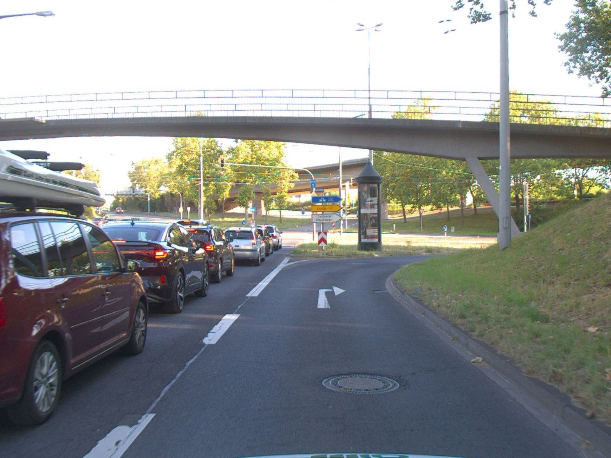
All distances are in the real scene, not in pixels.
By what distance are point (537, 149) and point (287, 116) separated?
11425 millimetres

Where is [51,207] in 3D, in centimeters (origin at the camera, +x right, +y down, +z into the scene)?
(-221, -17, 545)

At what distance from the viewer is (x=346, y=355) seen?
7.14 metres

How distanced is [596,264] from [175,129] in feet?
80.2

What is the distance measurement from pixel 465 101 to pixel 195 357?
2247cm

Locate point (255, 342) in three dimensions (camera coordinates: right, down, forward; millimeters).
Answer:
(-634, 1386, 7924)

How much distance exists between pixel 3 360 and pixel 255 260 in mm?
20662

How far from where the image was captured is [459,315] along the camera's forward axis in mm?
9111

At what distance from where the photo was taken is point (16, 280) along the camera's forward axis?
455 cm

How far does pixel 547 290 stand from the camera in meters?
11.3

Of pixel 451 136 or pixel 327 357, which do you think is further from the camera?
pixel 451 136

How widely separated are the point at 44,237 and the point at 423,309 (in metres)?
7.35

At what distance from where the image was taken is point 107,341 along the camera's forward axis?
6.46 metres

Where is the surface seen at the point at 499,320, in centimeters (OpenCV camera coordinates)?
(265, 120, 833)

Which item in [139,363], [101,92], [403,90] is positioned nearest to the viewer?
[139,363]

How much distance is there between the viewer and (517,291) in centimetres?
1093

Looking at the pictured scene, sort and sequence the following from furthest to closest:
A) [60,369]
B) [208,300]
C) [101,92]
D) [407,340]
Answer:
[101,92], [208,300], [407,340], [60,369]

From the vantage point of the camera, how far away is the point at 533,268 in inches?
537

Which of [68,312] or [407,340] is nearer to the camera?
[68,312]

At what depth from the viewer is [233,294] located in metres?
13.6

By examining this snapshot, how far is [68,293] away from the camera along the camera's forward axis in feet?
17.3

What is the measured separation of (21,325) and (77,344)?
1.06m

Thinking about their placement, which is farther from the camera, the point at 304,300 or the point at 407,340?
the point at 304,300
